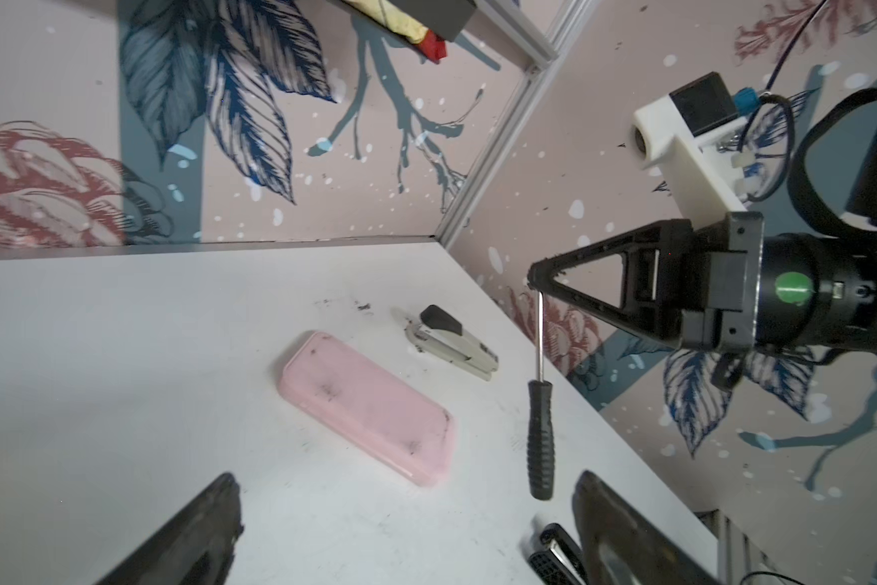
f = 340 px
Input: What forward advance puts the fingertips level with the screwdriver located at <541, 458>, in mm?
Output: The screwdriver located at <541, 458> lies ahead of the gripper tips, along the gripper axis, by 91 millimeters.
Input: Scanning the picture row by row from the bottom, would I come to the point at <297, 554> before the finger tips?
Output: Yes.
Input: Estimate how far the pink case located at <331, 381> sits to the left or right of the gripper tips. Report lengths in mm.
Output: Measured sideways from the fingers, the position of the pink case located at <331, 381> is 76 millimeters left.
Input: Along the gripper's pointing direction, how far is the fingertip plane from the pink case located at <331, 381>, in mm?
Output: The along-axis distance from the fingertips to the pink case located at <331, 381> works out to 229 millimeters.
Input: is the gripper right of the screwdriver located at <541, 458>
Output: No.
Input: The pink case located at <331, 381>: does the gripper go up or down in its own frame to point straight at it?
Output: In the gripper's own frame, pointing straight at the pink case located at <331, 381> requires the gripper to move down.
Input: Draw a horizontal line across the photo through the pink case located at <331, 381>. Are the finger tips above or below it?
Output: The finger tips appear below the pink case located at <331, 381> in the photo.
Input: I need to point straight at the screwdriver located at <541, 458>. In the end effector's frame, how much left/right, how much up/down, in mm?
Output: In the tool frame, pointing the fingers straight at the screwdriver located at <541, 458> calls for a shift of 93 millimeters right and 103 millimeters down.
